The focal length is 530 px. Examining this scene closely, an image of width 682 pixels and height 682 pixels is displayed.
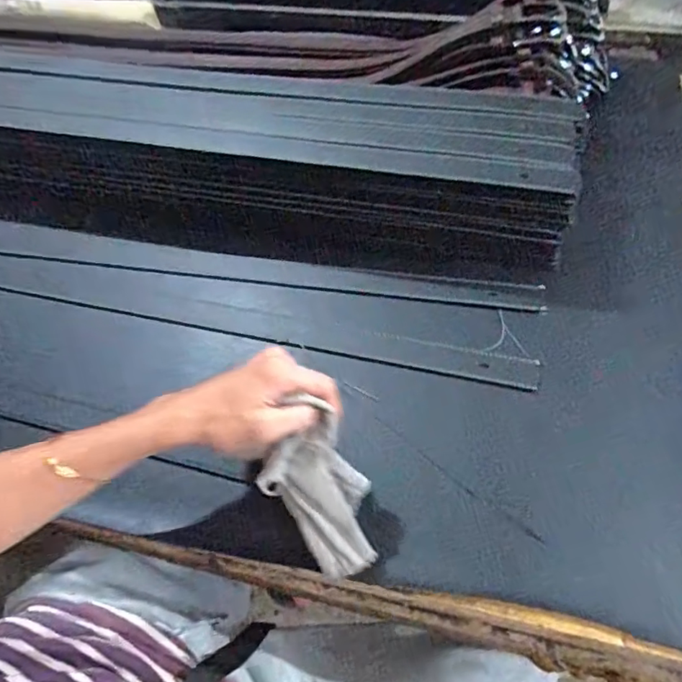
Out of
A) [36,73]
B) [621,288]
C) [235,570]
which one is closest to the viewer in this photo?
[235,570]

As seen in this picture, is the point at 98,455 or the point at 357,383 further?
the point at 357,383

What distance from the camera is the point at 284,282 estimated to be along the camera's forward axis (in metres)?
0.587

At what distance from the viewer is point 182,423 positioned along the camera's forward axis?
1.253 feet

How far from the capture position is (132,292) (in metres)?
0.605

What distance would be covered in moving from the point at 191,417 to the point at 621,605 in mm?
335

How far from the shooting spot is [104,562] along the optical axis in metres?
0.524

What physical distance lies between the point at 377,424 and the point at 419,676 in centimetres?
28.2

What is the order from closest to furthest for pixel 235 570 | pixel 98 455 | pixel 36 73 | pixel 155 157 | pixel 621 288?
pixel 98 455
pixel 235 570
pixel 621 288
pixel 155 157
pixel 36 73

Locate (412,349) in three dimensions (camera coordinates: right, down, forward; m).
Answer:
(0.072, 0.011, 0.515)

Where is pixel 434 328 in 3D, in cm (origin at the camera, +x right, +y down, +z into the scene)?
(9.6, -1.0, 52.6)

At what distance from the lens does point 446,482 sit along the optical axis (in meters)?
0.434

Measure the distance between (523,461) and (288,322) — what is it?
0.880ft

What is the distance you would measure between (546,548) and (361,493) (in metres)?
0.152

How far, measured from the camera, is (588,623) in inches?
14.13

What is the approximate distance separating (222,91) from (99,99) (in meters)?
0.149

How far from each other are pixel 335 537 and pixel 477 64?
54.8 centimetres

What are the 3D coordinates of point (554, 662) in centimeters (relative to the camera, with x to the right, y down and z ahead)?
(17.0, 25.5, 39.3)

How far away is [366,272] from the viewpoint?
1.898ft

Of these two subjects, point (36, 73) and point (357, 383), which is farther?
point (36, 73)

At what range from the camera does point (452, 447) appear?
0.453 meters

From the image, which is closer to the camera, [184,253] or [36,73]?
[184,253]

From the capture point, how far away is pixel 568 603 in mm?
363
